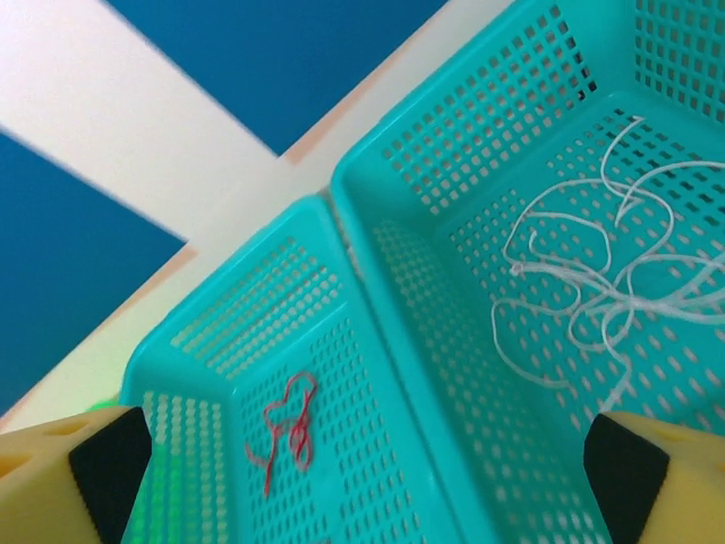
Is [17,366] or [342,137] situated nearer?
[342,137]

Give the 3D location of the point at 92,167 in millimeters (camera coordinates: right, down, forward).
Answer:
(-219, -86, 360)

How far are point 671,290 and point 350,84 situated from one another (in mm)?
278

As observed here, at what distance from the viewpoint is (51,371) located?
1.617 feet

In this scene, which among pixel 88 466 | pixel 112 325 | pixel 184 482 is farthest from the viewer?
pixel 112 325

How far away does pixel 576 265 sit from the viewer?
0.310 metres

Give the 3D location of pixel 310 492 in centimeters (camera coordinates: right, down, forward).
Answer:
(-3.9, 17.5, 35.1)

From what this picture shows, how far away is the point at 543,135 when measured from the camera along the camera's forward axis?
1.216ft

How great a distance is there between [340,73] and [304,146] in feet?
0.229

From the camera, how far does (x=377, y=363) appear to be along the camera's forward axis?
9.54 inches

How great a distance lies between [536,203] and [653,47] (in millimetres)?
128

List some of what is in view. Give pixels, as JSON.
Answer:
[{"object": "thin white cable", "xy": [600, 285]}, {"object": "thin red cable", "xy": [289, 425]}]

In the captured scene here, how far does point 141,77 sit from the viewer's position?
1.074 feet

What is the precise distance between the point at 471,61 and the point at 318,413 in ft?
1.020

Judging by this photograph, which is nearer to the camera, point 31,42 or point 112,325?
point 31,42

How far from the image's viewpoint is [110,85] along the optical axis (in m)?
0.325

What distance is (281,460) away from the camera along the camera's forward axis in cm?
38.7

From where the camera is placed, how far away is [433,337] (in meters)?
0.257
